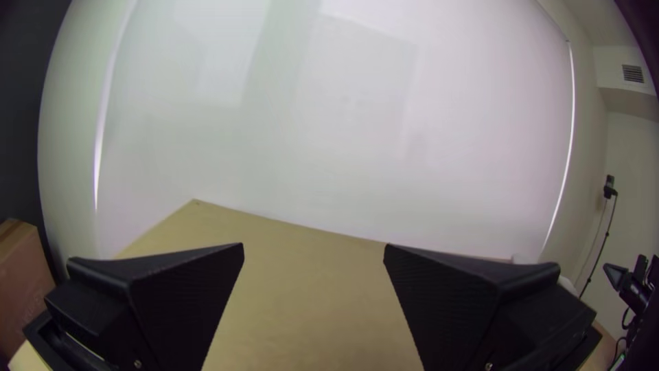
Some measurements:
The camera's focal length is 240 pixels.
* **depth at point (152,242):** 32 cm.
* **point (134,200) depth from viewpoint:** 54 cm.
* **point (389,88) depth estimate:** 53 cm.
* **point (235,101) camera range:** 51 cm.
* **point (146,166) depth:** 52 cm.
